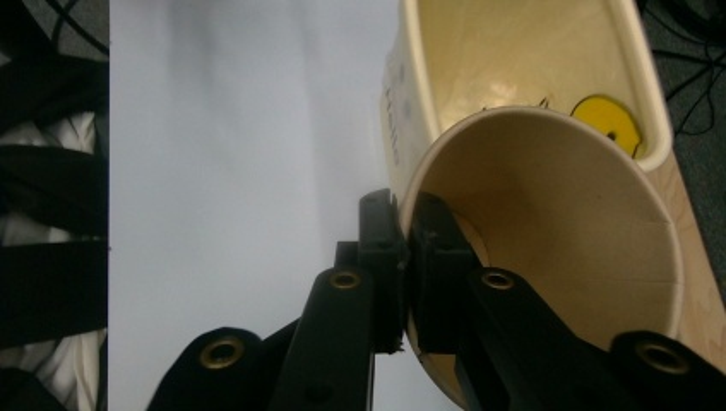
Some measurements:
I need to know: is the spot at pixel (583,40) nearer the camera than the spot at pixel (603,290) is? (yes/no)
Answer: no
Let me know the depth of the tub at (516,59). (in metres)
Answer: Looks like 0.336 meters.
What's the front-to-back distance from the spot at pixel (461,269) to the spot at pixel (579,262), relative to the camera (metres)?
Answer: Estimated 0.057 meters.
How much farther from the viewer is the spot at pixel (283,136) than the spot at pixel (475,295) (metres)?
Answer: 0.293 meters more distance.
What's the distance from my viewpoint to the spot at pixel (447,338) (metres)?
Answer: Depth: 0.079 meters.
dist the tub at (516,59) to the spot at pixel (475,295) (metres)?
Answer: Looks like 0.329 meters.
